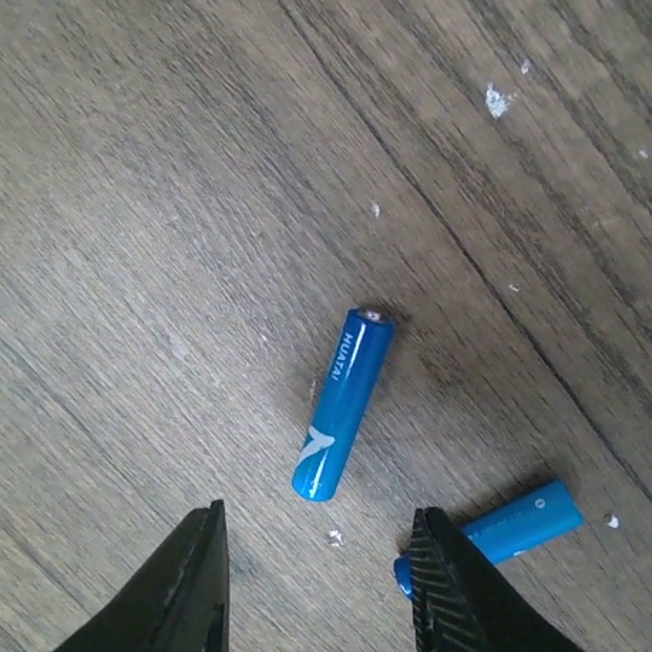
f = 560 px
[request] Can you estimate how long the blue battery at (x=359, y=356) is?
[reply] 4.4 cm
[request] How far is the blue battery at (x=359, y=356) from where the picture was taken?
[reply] 11.4 cm
